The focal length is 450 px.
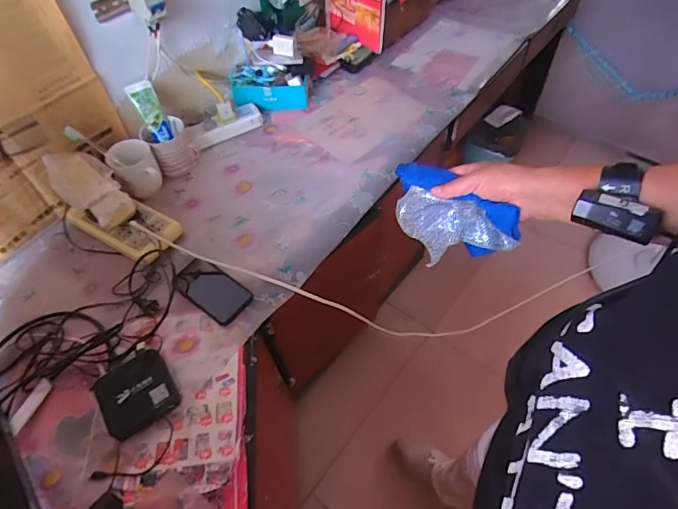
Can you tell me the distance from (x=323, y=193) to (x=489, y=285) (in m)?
0.73

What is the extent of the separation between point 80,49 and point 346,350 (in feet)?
3.00

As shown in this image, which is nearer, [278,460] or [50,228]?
[50,228]

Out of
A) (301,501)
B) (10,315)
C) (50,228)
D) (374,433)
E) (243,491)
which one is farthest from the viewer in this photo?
(374,433)

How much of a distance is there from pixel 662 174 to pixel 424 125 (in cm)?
57.2

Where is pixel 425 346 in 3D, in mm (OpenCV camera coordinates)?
(259, 277, 1337)

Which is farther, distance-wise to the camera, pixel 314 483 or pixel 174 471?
pixel 314 483

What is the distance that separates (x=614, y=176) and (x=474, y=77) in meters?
0.65

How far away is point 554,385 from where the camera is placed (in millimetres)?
296

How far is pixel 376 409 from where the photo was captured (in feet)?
4.33

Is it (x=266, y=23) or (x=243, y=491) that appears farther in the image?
(x=266, y=23)

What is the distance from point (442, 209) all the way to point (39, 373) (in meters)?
0.64

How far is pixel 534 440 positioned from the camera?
289 mm

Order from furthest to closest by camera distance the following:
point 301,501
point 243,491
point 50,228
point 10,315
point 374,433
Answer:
point 374,433 > point 301,501 > point 50,228 > point 10,315 > point 243,491

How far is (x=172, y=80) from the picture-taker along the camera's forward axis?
2.920 feet

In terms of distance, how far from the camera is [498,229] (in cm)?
56.1

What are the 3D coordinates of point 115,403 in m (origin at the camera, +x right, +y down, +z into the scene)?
(-0.317, 0.211, 0.630)

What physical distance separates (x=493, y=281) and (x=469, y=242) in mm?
851

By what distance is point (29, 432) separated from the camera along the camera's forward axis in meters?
0.64

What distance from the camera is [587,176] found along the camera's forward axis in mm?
463

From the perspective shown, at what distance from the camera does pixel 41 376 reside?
677mm

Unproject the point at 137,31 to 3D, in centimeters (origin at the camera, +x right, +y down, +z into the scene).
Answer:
(-35.3, -39.0, 78.0)

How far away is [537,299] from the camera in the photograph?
4.165ft
